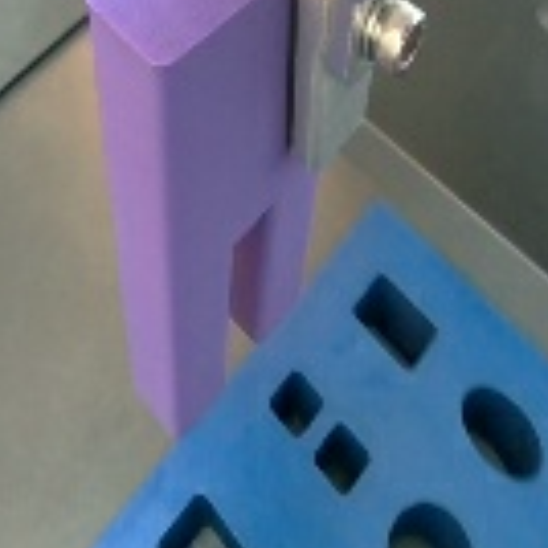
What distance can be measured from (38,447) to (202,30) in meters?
0.33

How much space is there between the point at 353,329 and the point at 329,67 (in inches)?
10.02

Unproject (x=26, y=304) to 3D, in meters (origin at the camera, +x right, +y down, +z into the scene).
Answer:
(-0.169, 0.016, 0.431)

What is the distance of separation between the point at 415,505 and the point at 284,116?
9.33 inches

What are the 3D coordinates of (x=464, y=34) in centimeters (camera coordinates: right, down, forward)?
(12.4, -11.7, 41.5)

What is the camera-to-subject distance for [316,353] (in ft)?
1.20

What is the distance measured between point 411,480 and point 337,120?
230mm

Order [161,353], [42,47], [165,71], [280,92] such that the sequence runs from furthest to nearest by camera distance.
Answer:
[42,47], [161,353], [280,92], [165,71]

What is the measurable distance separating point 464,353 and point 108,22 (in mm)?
297

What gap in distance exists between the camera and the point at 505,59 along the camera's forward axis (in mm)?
403

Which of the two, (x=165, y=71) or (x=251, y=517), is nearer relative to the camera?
(x=165, y=71)

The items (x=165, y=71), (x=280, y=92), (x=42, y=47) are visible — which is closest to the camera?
(x=165, y=71)

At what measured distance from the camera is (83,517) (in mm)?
378

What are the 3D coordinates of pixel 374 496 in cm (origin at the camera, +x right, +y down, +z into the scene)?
(5.1, 8.5, 33.5)

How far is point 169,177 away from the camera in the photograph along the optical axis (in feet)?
0.40

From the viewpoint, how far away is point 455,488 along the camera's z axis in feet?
1.10

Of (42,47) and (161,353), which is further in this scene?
(42,47)

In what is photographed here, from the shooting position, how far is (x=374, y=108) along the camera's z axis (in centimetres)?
48.7

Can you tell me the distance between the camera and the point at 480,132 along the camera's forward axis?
0.44m

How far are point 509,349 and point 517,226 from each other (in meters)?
0.10

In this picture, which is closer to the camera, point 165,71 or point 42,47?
point 165,71

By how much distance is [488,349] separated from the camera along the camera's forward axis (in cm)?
36.7

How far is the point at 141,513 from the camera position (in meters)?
0.33
